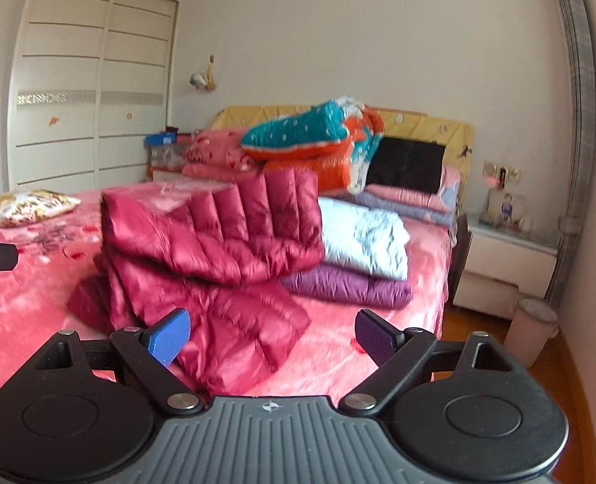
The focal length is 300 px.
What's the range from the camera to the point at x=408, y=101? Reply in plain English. Roughly 1.63 metres from the viewpoint.
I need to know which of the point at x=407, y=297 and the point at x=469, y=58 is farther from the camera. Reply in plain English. My answer is the point at x=469, y=58.
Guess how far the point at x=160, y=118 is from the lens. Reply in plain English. 2.51 metres or so.
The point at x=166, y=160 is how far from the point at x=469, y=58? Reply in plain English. roughly 2.40 metres
